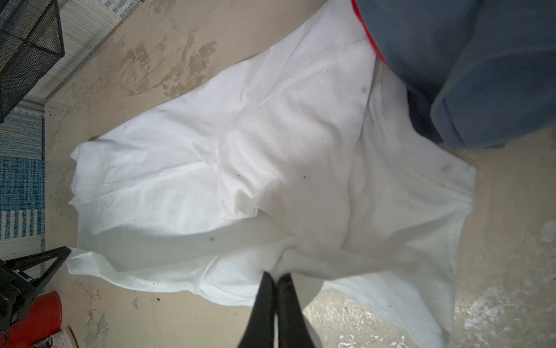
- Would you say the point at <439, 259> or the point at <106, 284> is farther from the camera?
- the point at <106, 284>
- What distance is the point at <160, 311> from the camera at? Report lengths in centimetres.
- 31.0 centimetres
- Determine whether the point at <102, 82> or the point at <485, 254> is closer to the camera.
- the point at <485, 254>
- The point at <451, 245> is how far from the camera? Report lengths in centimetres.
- 16.7 centimetres
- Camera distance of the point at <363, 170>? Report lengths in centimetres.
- 20.2 centimetres
